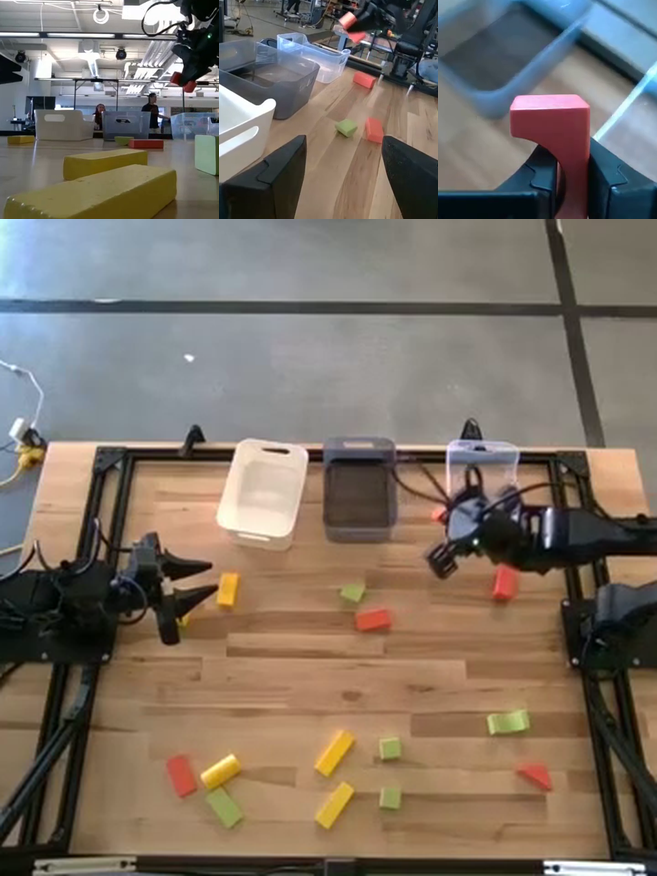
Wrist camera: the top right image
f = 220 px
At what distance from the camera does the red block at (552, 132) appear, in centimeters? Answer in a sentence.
In camera coordinates, the red block at (552, 132) has a depth of 8.0 centimeters.
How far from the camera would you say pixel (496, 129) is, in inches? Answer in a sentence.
Measured from the camera, pixel (496, 129) is 10.5 inches away.
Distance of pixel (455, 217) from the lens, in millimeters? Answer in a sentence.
The distance from the camera to pixel (455, 217) is 36 millimeters.
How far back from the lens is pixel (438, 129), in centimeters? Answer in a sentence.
In camera coordinates, pixel (438, 129) has a depth of 25.4 centimeters.
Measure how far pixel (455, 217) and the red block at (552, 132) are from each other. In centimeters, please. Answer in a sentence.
The distance of pixel (455, 217) from the red block at (552, 132) is about 4.8 centimeters.
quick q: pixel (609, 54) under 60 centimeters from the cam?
yes
